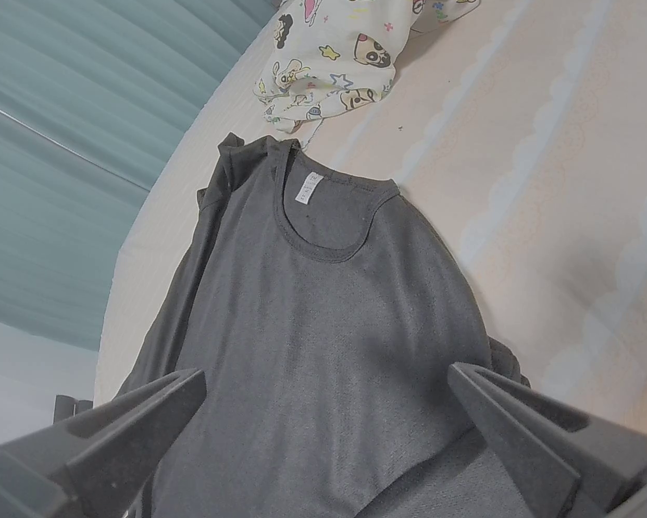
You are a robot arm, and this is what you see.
<question>Figure out whether pixel [405, 412] or pixel [267, 412] is nearer the camera. Answer in a sentence.</question>
<answer>Pixel [405, 412] is closer.</answer>
<question>Figure out whether pixel [242, 255] or pixel [335, 280] is nearer the camera. Answer in a sentence.</question>
<answer>Pixel [335, 280] is closer.</answer>
<question>From pixel [405, 412], how far is pixel [433, 147]? Answer in a sentence.</question>
<answer>I get 16.9cm.</answer>
<question>Estimate depth: pixel [433, 147]. Tell me briefly.</question>
<answer>17.7cm or so.</answer>
<question>I'd like the distance from the camera to pixel [287, 459]. Tell me briefly.</question>
<answer>Looks like 16.1cm.</answer>
